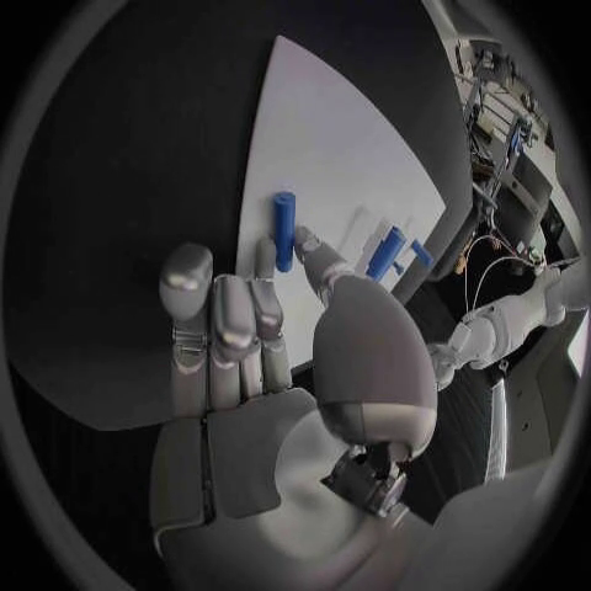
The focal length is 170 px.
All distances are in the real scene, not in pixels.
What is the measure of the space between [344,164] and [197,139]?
0.102 m

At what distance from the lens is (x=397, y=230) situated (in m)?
0.161

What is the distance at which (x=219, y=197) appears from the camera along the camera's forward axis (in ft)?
0.299

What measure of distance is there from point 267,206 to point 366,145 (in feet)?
0.294

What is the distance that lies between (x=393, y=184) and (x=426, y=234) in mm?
210

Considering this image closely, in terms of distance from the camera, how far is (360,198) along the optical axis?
137mm

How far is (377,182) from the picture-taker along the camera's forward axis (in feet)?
0.434

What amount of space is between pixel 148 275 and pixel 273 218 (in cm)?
10.2

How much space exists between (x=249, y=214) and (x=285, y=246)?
3.5 cm

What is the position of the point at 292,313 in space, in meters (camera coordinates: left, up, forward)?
(-0.002, -0.019, 0.206)

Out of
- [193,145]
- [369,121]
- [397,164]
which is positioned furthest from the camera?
[397,164]

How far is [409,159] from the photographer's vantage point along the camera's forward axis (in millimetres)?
126

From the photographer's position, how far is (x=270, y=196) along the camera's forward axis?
10.2cm

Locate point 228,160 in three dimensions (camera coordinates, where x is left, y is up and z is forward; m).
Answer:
(0.036, 0.063, 0.080)

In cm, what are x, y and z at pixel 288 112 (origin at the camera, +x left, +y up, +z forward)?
(0.1, 8.3, 7.2)

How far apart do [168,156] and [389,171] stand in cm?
18.1

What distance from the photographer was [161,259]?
0.095m

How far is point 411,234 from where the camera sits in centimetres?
22.5

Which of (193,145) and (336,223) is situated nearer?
(193,145)

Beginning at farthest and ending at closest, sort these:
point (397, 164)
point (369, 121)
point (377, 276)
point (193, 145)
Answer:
point (377, 276), point (397, 164), point (369, 121), point (193, 145)

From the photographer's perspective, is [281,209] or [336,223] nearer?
[281,209]

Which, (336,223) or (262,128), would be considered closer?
(262,128)

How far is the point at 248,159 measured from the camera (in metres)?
0.082
